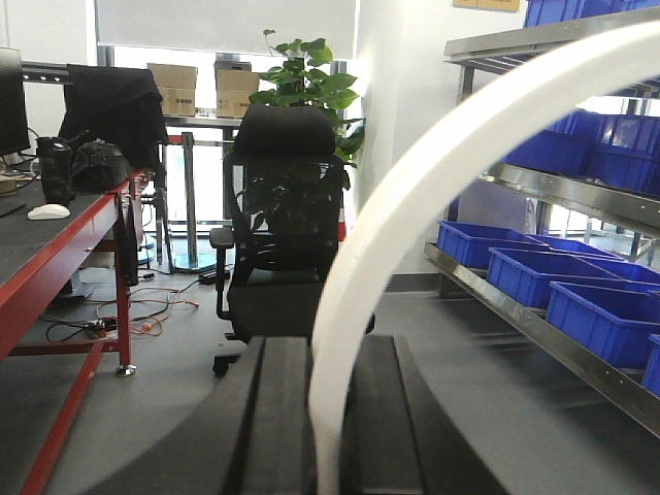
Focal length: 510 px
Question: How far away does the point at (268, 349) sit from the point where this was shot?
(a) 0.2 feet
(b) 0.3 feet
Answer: b

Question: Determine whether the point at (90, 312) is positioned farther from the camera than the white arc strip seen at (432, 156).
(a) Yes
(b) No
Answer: a

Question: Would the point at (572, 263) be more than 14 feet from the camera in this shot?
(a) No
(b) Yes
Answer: a

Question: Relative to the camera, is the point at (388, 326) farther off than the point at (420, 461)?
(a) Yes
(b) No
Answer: a

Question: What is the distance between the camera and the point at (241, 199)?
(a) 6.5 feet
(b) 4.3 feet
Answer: a

